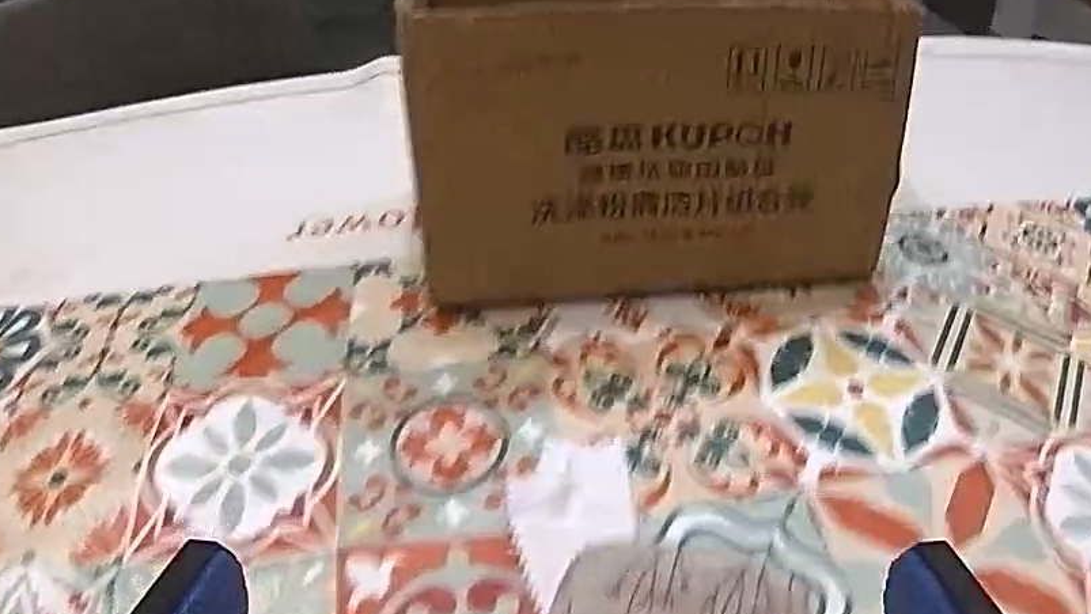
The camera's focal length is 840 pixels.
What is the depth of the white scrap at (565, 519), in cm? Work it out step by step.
True span ≈ 4.8 cm
Edges: (513, 533), (634, 501)
Span in pixels = sqrt((634 - 513)^2 + (533 - 501)^2) = 125 px
Distance = focal length * true span / span in pixels = 840 * 4.8 / 125 = 32.3 cm
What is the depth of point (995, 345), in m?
0.39
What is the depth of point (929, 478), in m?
0.32
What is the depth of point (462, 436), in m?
0.35
